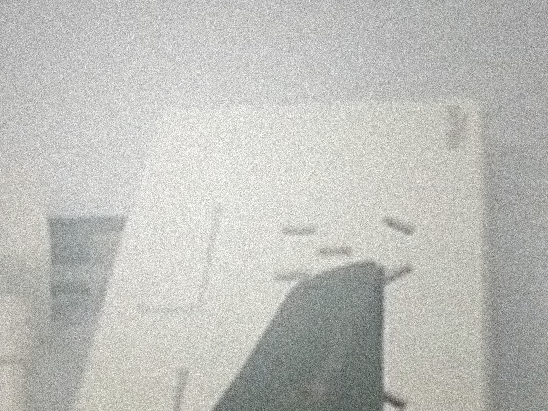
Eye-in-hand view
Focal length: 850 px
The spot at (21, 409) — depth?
19.5 cm
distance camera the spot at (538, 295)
20.2 cm
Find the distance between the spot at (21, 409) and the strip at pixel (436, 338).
8.9 cm
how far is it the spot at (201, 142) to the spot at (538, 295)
9.3 cm
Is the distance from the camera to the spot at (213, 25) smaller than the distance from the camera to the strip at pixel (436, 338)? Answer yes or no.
no
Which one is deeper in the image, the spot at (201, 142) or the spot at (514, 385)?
the spot at (201, 142)
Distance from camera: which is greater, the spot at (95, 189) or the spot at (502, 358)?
the spot at (95, 189)
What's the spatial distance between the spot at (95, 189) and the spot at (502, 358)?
12.7 cm
